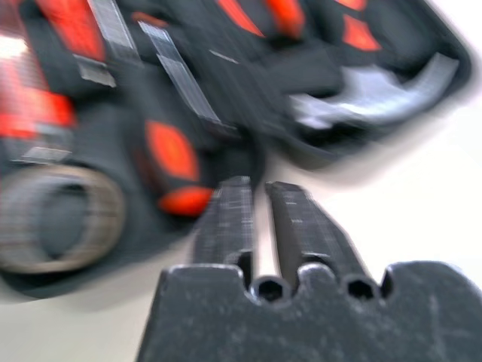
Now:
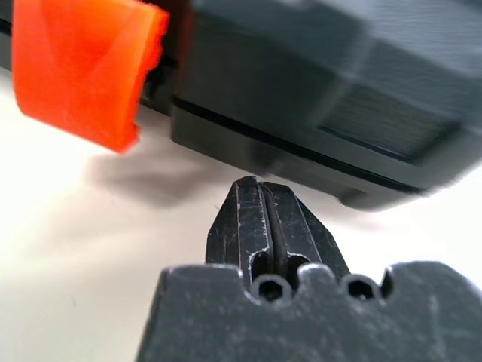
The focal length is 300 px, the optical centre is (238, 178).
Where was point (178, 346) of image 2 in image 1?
on the gripper
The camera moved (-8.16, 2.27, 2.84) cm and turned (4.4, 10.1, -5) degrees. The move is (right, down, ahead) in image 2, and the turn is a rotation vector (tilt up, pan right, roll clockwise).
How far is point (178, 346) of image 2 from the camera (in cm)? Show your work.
In image 1: it moves with the camera, so can't triangulate
Depth: about 3.9 cm
